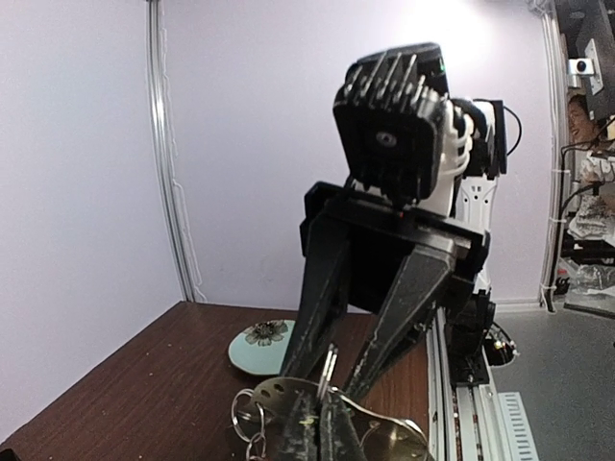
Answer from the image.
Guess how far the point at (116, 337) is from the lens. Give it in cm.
67.2cm
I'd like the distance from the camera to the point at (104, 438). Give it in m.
0.394m
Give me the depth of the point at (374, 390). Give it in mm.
509mm
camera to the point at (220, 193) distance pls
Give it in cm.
84.5cm
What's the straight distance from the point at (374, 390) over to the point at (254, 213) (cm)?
53.2cm
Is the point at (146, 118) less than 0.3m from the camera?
No
